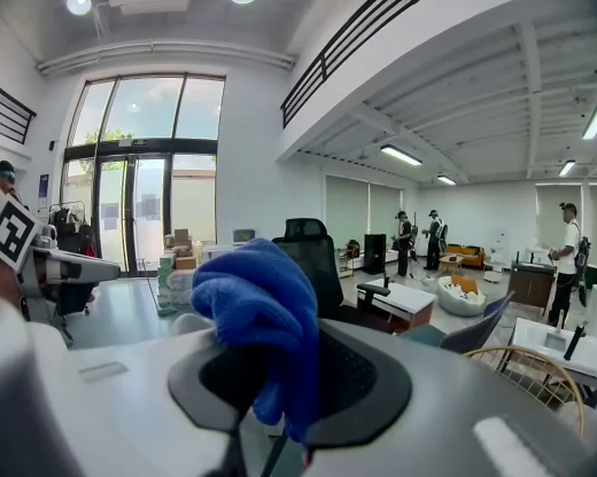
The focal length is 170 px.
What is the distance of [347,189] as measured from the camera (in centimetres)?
417.9

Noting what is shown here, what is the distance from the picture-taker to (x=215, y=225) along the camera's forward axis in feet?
10.118

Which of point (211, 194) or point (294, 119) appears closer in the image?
point (294, 119)

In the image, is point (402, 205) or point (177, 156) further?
point (402, 205)

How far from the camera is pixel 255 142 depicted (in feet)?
10.068

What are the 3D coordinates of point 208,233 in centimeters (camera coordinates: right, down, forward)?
(-174.2, -9.6, 313.3)

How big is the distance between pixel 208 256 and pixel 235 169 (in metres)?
1.756

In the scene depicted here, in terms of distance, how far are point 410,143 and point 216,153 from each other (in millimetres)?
3642

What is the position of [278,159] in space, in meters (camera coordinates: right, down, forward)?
(-0.392, -1.547, 3.219)

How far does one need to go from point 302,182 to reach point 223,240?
6.492 feet

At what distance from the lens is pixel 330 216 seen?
402.3 centimetres

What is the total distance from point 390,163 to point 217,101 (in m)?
4.178

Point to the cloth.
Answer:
[263,314]

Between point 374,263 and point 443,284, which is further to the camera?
point 374,263

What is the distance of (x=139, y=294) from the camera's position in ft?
6.743

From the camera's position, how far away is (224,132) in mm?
2820

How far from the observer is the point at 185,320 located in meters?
0.453

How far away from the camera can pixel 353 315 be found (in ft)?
3.450
